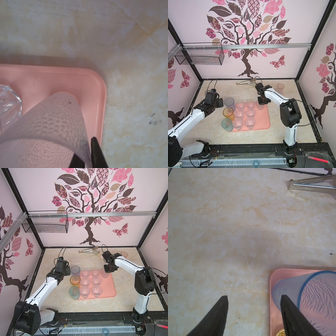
- fingertip-to-flat salmon-pink tray at pixel (56, 77) distance: 92 mm
